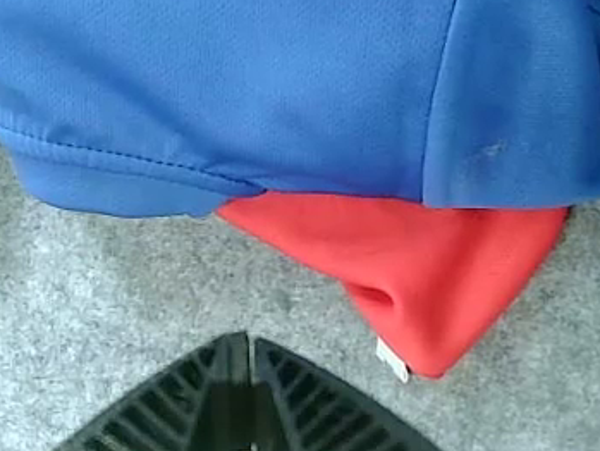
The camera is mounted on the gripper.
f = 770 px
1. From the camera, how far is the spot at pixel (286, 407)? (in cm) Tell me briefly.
Along the camera's viewing axis, the spot at pixel (286, 407) is 10.7cm out.
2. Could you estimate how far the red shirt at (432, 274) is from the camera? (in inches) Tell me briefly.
The red shirt at (432, 274) appears at a camera distance of 9.3in.
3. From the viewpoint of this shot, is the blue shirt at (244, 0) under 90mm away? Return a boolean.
false
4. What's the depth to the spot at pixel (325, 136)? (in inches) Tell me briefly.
The z-distance from the camera to the spot at pixel (325, 136) is 8.3in.
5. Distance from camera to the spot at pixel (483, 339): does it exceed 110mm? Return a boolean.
true
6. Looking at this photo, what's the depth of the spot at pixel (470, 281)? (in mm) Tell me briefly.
The depth of the spot at pixel (470, 281) is 238mm.
